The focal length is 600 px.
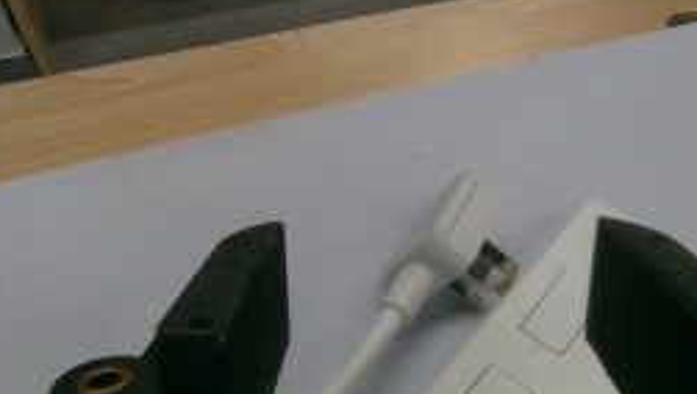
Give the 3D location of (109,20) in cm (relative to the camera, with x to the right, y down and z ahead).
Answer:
(-58.1, -42.9, 152.5)

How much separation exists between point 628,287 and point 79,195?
205 millimetres

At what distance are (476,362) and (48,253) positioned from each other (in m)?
0.15

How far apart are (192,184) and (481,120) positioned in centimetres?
12.7

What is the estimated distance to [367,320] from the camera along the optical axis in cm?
19.6

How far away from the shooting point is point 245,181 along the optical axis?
9.45 inches

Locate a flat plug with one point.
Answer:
[462, 231]

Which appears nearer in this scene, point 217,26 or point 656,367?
point 656,367

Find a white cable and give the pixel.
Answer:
(345, 384)

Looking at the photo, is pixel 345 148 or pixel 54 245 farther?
pixel 345 148

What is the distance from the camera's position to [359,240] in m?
0.22

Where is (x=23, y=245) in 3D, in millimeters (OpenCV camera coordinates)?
(-114, 17, 216)

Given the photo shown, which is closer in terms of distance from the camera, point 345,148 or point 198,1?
point 345,148

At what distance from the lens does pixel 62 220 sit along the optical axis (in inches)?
8.83

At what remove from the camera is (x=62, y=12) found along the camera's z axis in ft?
5.07

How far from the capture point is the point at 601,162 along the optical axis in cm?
25.1

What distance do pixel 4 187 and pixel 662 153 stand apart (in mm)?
268

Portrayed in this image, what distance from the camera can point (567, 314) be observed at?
0.17 metres

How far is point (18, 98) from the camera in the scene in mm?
306
